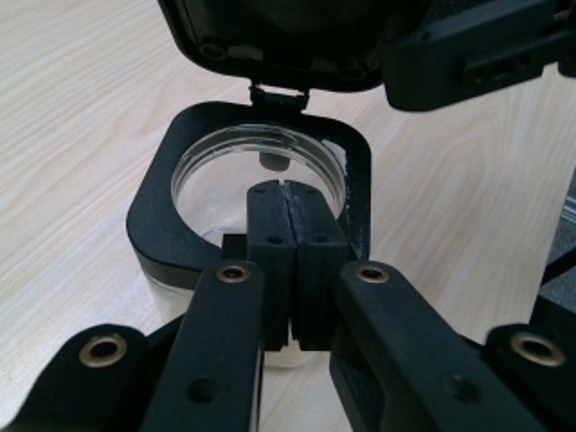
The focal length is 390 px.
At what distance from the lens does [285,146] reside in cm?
14.3

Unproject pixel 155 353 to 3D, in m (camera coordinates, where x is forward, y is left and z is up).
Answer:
(0.062, 0.022, -0.023)

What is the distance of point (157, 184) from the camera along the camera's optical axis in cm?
11.0

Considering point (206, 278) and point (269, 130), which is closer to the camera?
point (206, 278)

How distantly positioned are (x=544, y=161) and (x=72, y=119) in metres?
0.320

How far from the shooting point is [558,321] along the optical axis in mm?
309

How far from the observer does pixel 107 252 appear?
197 mm

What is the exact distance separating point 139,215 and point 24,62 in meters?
0.276

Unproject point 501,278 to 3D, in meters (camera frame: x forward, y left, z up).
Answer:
(0.216, -0.112, -0.033)

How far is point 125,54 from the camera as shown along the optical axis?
30.3 centimetres

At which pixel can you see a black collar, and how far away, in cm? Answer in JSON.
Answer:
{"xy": [155, 211], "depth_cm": 10.1}

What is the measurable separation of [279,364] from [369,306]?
0.119 metres

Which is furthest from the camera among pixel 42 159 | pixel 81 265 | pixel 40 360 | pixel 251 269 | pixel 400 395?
pixel 42 159

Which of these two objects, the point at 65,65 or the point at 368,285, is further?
the point at 65,65

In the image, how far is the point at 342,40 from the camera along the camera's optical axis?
4.41 inches

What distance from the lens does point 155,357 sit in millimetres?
62

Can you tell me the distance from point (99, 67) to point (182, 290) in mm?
261

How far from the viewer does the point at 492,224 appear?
0.238 m
